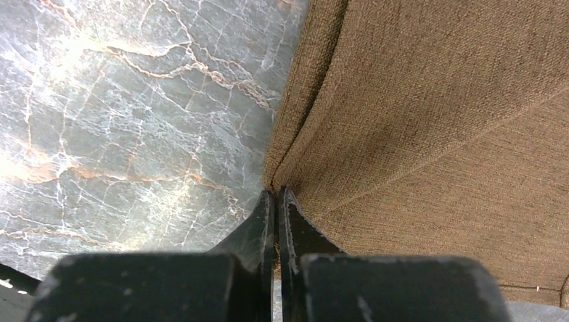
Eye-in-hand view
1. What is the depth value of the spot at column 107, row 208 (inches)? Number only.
5.6
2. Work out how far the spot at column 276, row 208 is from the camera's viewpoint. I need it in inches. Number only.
4.8
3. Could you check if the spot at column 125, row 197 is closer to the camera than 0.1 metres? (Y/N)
N
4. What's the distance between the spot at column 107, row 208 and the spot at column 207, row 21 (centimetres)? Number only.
9.4
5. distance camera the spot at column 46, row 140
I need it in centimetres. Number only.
12.7
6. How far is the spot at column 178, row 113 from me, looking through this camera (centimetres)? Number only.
13.1
